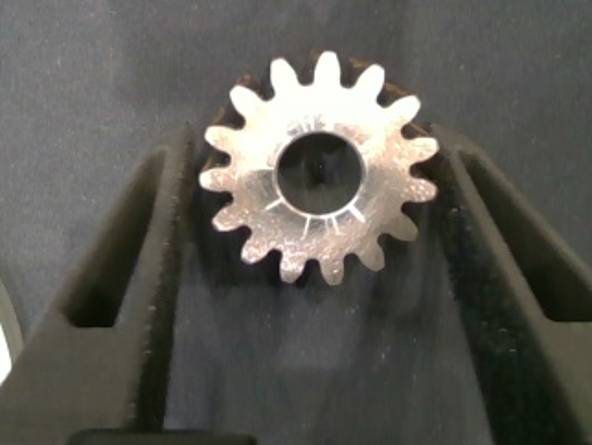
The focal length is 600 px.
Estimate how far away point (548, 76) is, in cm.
12.3
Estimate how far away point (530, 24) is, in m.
0.121
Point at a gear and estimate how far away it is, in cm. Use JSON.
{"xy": [322, 124], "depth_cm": 11.0}
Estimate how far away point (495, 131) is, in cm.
12.6
